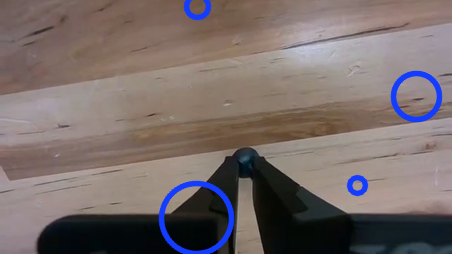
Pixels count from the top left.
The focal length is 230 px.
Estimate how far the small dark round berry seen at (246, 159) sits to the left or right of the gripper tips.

0.001m to the left

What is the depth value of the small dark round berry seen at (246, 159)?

0.112m

